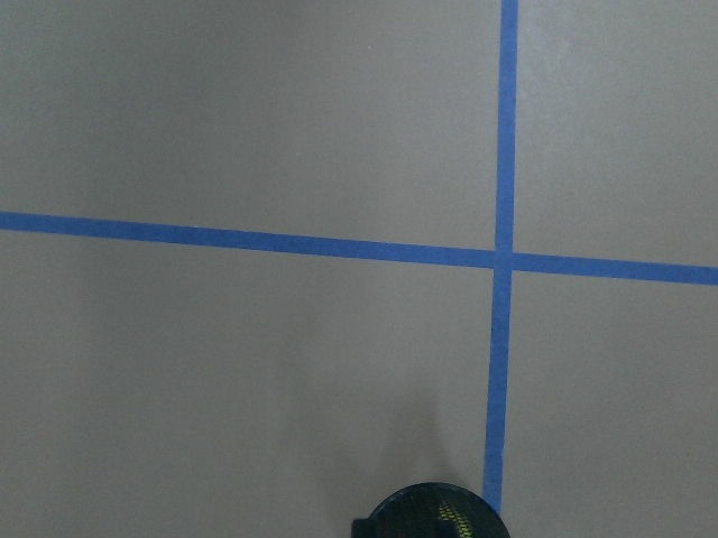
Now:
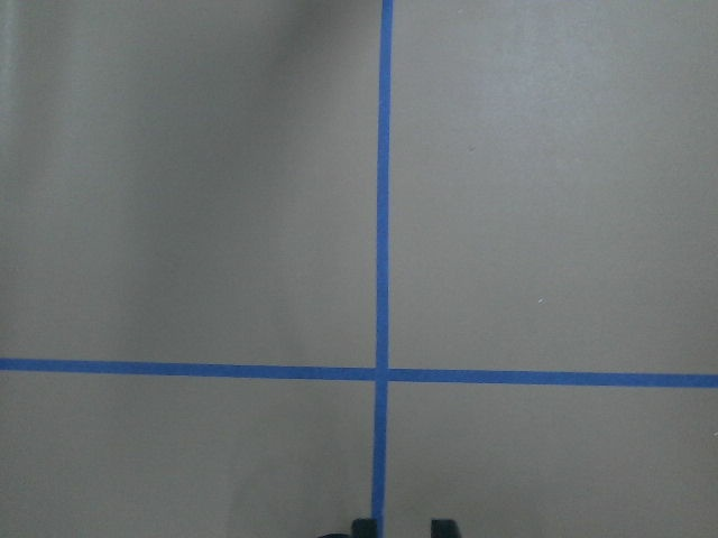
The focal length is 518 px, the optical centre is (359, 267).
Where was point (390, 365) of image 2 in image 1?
[514, 249]
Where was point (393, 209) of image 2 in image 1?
[523, 35]
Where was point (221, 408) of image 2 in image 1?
[263, 296]
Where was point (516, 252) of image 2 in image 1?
[693, 107]
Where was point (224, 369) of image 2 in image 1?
[271, 241]
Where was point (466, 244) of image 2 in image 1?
[624, 91]
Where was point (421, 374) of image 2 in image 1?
[557, 264]
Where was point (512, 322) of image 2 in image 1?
[686, 200]
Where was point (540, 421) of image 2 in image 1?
out of view
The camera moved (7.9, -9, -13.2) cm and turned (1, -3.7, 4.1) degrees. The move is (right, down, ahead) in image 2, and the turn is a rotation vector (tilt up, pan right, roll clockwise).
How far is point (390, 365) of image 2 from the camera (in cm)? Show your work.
Match in image 1: (514, 249)
Lens distortion: small
Corrected for the turn = (514, 249) rotated by (-1, 3.7, -4.1) degrees = (550, 245)
Disparity in x = 550 - 390 = 160 px
Pixels from centre = 550 - 359 = 191 px
Depth = (focal length * move right - pixels from centre * move ahead) / disparity = (518 * 7.9 - 191 * (-13.2)) / 160 = (4092.2 - (-2521.2)) / 160 = 6613.4 / 160 = 41.3 cm
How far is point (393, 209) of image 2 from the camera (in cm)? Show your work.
Match in image 1: (523, 35)
Lens distortion: small
Corrected for the turn = (523, 35) rotated by (-1, 3.7, -4.1) degrees = (542, 28)
Disparity in y = 28 - 209 = -181 px
Pixels from centre = 28 - 267 = -239 px
Depth = (focal length * move down - pixels from centre * move ahead) / disparity = (518 * (-9) - (-239) * (-13.2)) / (-181) = (-4662 - 3154.8) / (-181) = -7816.8 / (-181) = 43.2 cm
